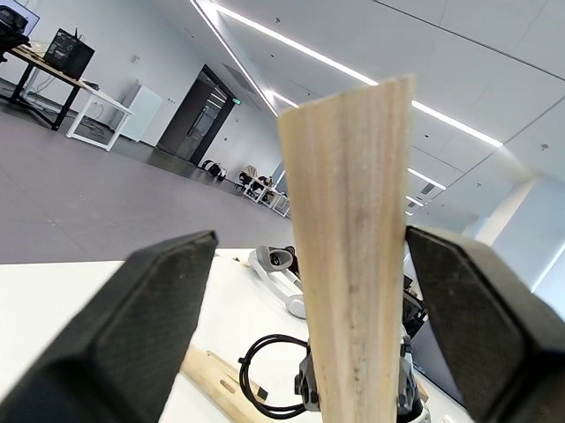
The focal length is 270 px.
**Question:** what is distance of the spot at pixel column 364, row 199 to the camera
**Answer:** 3.3 in

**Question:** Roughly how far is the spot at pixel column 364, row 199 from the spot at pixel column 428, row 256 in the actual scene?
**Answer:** 1.0 in

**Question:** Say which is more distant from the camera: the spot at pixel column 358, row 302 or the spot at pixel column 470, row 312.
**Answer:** the spot at pixel column 358, row 302

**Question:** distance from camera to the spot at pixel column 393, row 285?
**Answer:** 3.7 in

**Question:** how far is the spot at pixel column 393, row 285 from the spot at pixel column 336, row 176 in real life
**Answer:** 1.7 in

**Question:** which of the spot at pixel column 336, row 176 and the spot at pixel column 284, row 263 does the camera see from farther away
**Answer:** the spot at pixel column 284, row 263

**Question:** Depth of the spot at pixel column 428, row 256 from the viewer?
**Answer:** 3.2 in

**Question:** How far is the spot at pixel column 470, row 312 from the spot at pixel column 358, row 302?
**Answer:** 1.4 in

